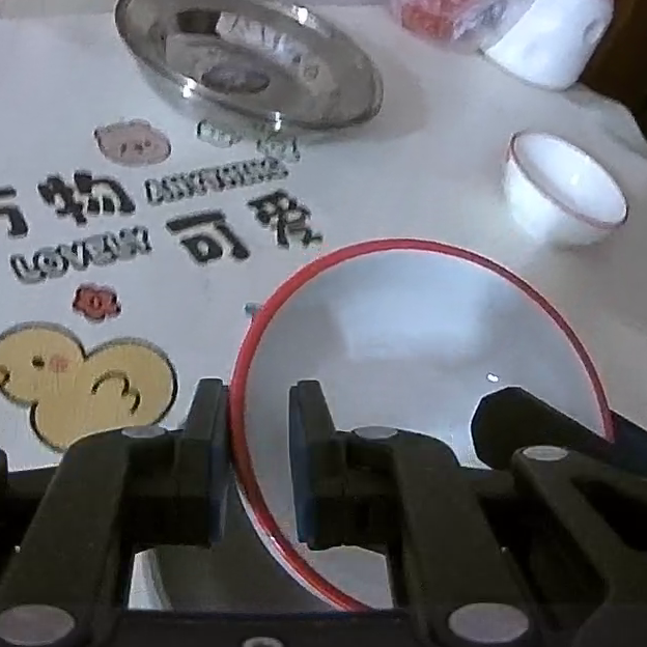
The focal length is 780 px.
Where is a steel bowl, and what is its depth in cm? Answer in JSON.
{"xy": [233, 59], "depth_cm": 47.0}
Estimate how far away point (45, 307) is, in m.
0.291
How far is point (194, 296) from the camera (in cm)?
32.3
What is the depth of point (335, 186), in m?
0.421
